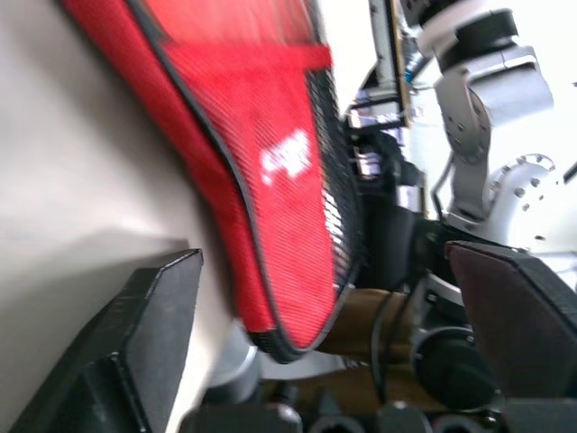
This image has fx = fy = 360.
closer to camera: the spot at pixel (439, 315) or the spot at pixel (68, 22)?
The spot at pixel (68, 22)
How far is the spot at pixel (190, 208) from where the picture was taken?
109 millimetres
Could you tell me how far apart the spot at pixel (34, 45) and the spot at pixel (68, 22) really are?
10 millimetres
Range to the spot at pixel (34, 45)?
70 millimetres
For this image, determine the depth of the spot at pixel (190, 328).
90 millimetres
What's the distance to the spot at pixel (79, 46) from the camera position?
77 millimetres
Tell me the distance from the viewpoint to the spot at pixel (101, 307).
84 millimetres
how far the spot at pixel (79, 46) from the spot at pixel (101, 307)
59 millimetres
